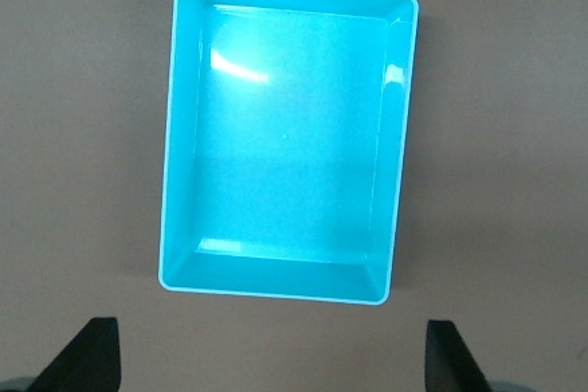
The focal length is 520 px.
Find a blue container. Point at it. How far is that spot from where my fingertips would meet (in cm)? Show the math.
Where the fingertips would meet: pixel (272, 350), depth: about 16.4 cm
Blue container: pixel (290, 77), depth: about 62.0 cm
Ahead = object depth - fingertip depth = 62.0 - 16.4 = 45.6 cm
Right of the fingertips: about -0.7 cm
Down from the fingertips: about -15.3 cm
Total distance = sqrt(ahead^2 + right^2 + down^2) = sqrt(45.6^2 + (-0.7)^2 + (-15.3)^2) = 48.1 cm
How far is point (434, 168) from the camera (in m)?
0.64
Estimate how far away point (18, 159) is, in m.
0.62
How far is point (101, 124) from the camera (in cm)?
62.1
